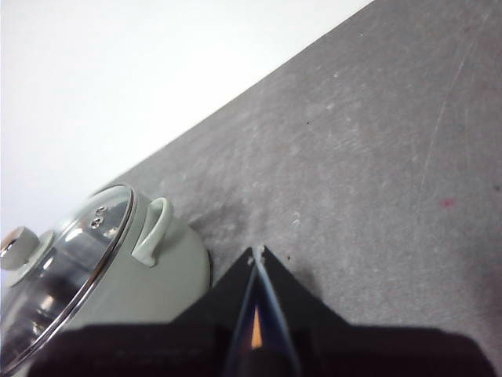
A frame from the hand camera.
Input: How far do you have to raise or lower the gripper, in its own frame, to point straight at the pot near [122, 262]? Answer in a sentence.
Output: The gripper's vertical error to the pot near [122, 262], expressed in its own frame, is 10.7 centimeters down.
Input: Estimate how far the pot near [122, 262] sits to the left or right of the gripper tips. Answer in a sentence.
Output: The side offset from the fingertips to the pot near [122, 262] works out to 12.1 centimeters to the left.
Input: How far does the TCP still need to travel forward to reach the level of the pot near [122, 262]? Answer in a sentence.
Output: The forward offset of the pot near [122, 262] from the gripper's fingertips along the gripper's pointing direction is 16.0 centimeters.
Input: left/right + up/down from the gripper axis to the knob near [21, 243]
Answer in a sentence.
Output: To line the gripper up with the knob near [21, 243] in its own frame, it should move 23.2 centimeters to the left and 10.6 centimeters down.
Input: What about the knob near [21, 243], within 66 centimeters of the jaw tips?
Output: Yes.
